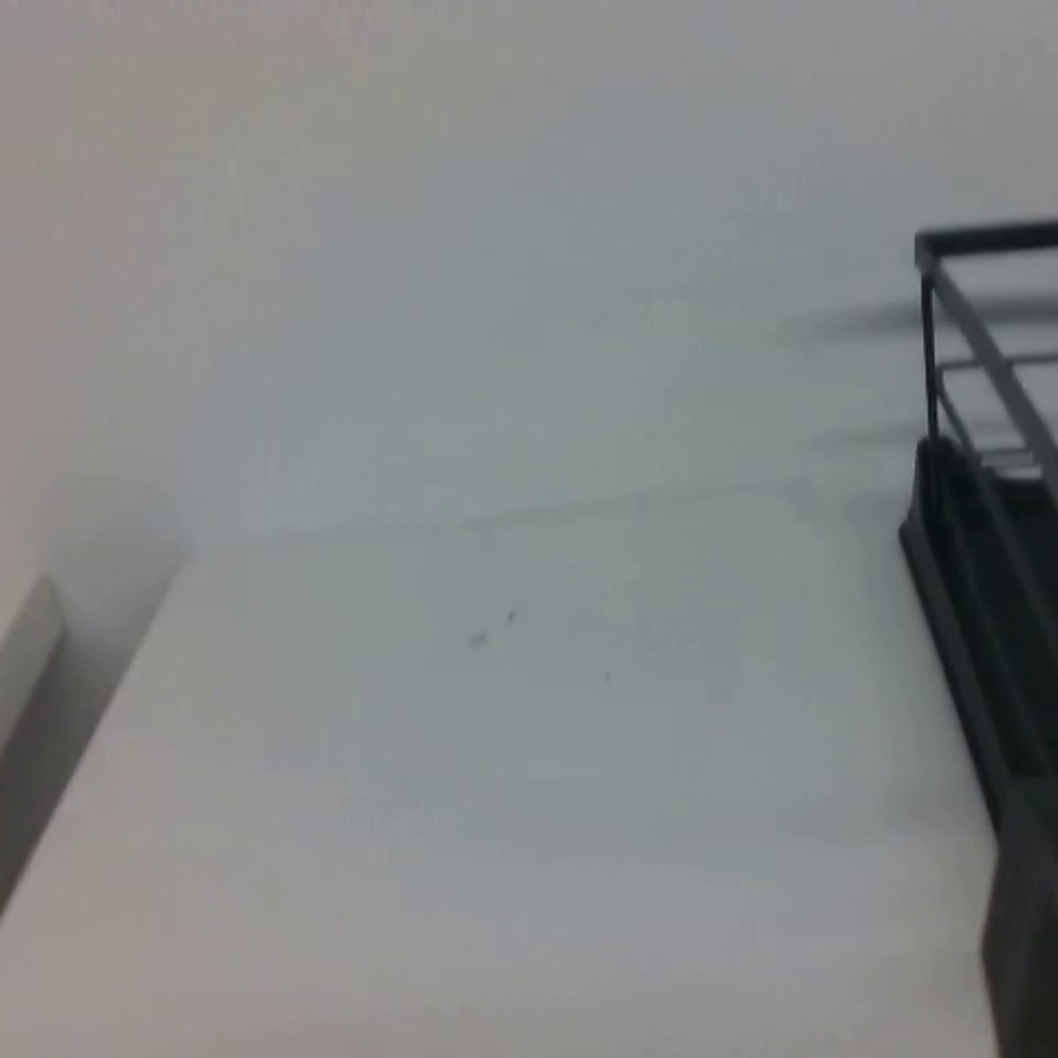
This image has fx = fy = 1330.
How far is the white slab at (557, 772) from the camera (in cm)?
47.4
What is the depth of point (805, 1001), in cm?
36.8
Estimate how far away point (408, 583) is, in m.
0.590
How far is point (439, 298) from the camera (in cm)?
57.3
